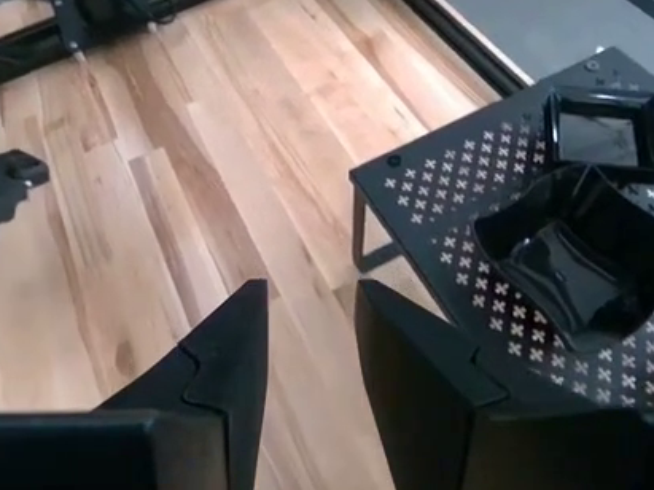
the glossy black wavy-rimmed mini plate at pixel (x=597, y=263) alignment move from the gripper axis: 17.8 centimetres to the right and 7.8 centimetres down
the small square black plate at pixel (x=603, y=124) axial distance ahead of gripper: 23.7 centimetres
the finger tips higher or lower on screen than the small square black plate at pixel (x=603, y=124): lower
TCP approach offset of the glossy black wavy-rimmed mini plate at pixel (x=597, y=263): 17.1 centimetres
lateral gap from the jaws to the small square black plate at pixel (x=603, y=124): 20.6 centimetres to the right
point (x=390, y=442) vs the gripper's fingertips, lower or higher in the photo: lower
